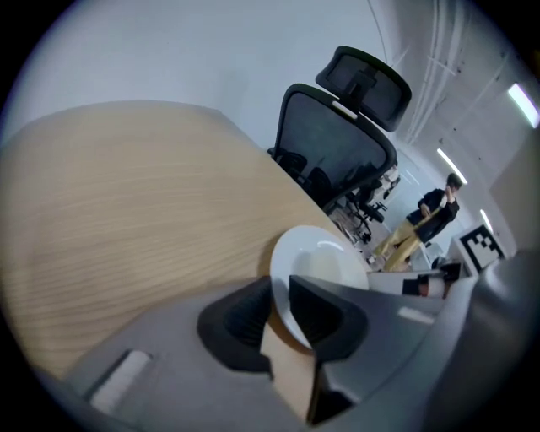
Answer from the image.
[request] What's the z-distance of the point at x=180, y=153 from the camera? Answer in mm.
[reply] 172 mm.
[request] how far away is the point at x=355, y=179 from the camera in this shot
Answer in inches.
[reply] 17.8 in.
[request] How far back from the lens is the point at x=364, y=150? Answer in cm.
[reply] 37.1 cm.
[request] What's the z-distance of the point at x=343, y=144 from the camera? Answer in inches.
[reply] 16.0 in.
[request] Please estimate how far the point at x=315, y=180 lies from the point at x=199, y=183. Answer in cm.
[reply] 52.1 cm.
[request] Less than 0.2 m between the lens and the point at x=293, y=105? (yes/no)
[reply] No.
